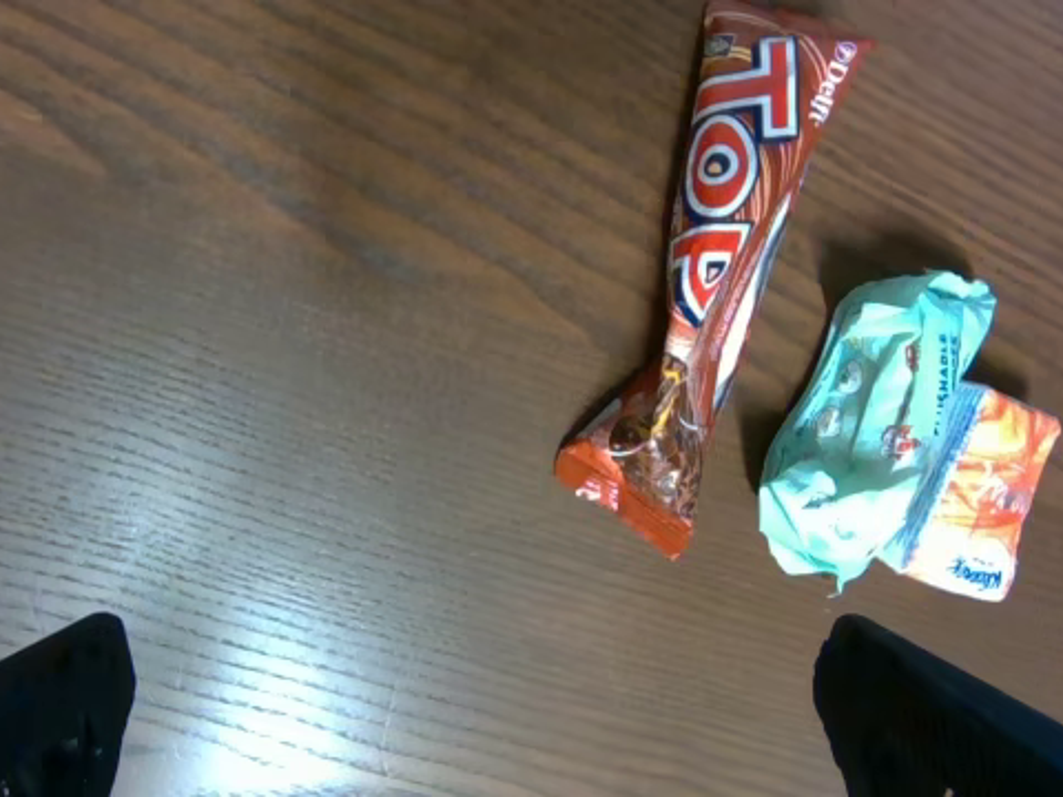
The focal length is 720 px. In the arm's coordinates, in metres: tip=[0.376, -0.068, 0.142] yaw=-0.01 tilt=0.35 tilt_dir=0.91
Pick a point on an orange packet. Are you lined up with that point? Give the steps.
Orange packet: pixel (780, 65)
Spot straight below the gripper: (372, 421)
Gap right in the image ~ 0.121 m
Gap up in the image ~ 0.112 m
Image right, in the arm's axes = (cos(yaw), sin(yaw)) = (cos(-0.01), sin(-0.01)) = (1.000, -0.010)
Image up, in the arm's axes = (-sin(yaw), cos(yaw)) = (0.010, 1.000)
Move = gap right * image right + gap up * image up = 0.121 * (1.000, -0.010) + 0.112 * (0.010, 1.000) = (0.122, 0.111) m
New position = tip + move = (0.376, -0.068) + (0.122, 0.111) = (0.498, 0.043) m
Distance to move = sqrt(0.122**2 + 0.111**2) = 0.165 m
Lined up (within 0.02 m)? 0.165 >= 0.02, so no
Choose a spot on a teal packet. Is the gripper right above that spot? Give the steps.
Teal packet: pixel (853, 452)
Spot straight below the gripper: (372, 421)
Gap right in the image ~ 0.160 m
Gap up in the image ~ -0.010 m
Image right, in the arm's axes = (cos(yaw), sin(yaw)) = (cos(-0.01), sin(-0.01)) = (1.000, -0.010)
Image up, in the arm's axes = (-sin(yaw), cos(yaw)) = (0.010, 1.000)
Move = gap right * image right + gap up * image up = 0.160 * (1.000, -0.010) + (-0.010) * (0.010, 1.000) = (0.160, -0.012) m
New position = tip + move = (0.376, -0.068) + (0.160, -0.012) = (0.536, -0.080) m
Distance to move = sqrt(0.160**2 + (-0.012)**2) = 0.160 m
Lined up (within 0.02 m)? 0.160 >= 0.02, so no
